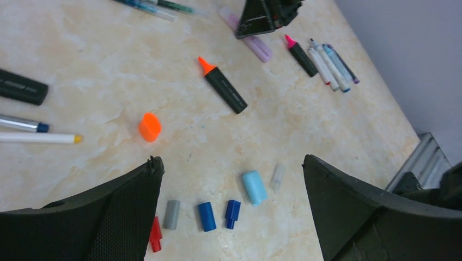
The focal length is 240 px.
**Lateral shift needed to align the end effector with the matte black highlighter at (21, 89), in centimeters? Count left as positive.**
20.3

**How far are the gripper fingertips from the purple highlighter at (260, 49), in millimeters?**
311

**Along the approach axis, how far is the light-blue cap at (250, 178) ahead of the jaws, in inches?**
2.7

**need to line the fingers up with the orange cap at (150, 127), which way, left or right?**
left

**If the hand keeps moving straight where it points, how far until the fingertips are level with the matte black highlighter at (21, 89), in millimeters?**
90

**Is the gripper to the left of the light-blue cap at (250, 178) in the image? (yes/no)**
yes

